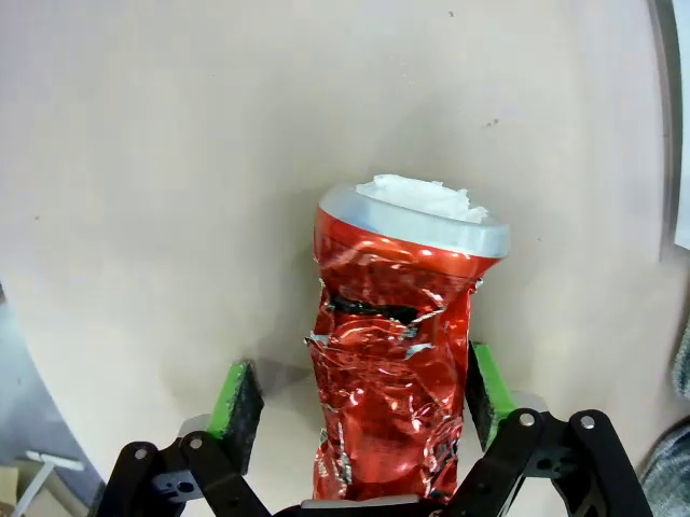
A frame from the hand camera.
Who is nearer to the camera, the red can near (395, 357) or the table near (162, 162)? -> The red can
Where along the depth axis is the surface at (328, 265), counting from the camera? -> 0.090 metres
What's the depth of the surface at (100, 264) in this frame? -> 0.135 metres
